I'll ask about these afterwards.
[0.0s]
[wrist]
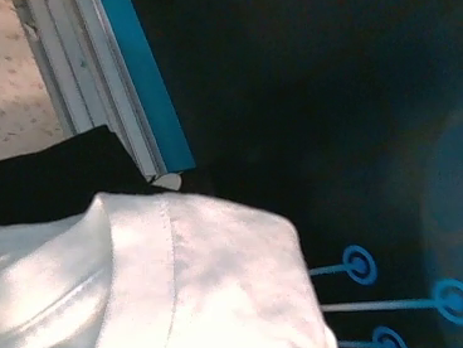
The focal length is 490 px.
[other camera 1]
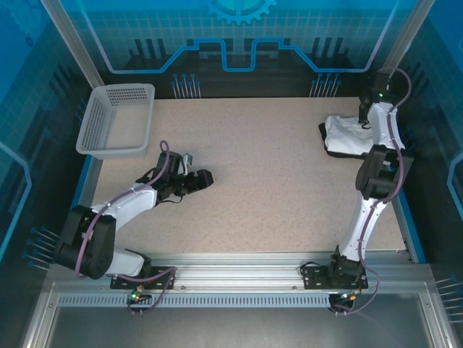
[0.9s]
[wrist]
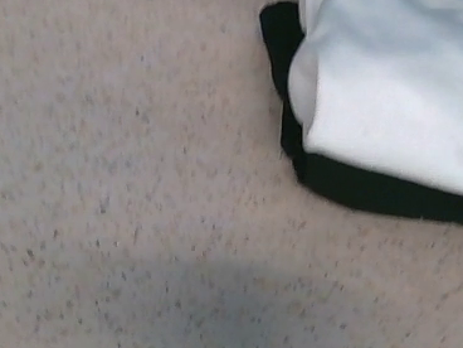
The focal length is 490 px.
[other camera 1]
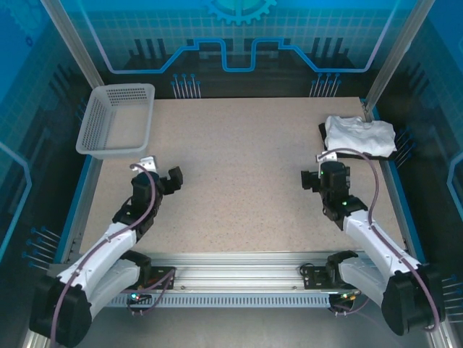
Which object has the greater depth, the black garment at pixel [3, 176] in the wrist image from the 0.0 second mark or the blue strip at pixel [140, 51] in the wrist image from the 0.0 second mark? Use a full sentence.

Looking at the black garment at pixel [3, 176] in the wrist image from the 0.0 second mark and the blue strip at pixel [140, 51] in the wrist image from the 0.0 second mark, the one further back is the blue strip.

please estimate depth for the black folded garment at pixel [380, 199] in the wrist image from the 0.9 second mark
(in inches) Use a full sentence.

The distance between the lens and the black folded garment at pixel [380, 199] in the wrist image from the 0.9 second mark is 10.1 inches.

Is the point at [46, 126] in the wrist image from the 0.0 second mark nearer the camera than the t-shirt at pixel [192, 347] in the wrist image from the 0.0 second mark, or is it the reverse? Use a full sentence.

Of the point at [46, 126] in the wrist image from the 0.0 second mark and the t-shirt at pixel [192, 347] in the wrist image from the 0.0 second mark, the shallower in depth is the t-shirt at pixel [192, 347] in the wrist image from the 0.0 second mark.

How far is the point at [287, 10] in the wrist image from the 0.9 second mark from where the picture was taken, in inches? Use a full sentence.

The distance between the camera and the point at [287, 10] in the wrist image from the 0.9 second mark comes out to 13.8 inches.

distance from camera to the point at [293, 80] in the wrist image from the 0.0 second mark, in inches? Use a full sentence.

The estimated depth of the point at [293, 80] in the wrist image from the 0.0 second mark from the camera is 8.1 inches.

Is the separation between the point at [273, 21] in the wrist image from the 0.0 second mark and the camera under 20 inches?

yes

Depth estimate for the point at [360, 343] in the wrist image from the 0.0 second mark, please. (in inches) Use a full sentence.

The camera sees the point at [360, 343] in the wrist image from the 0.0 second mark at a depth of 8.3 inches.

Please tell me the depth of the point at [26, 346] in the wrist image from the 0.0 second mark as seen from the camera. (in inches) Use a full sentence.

The camera sees the point at [26, 346] in the wrist image from the 0.0 second mark at a depth of 5.4 inches.

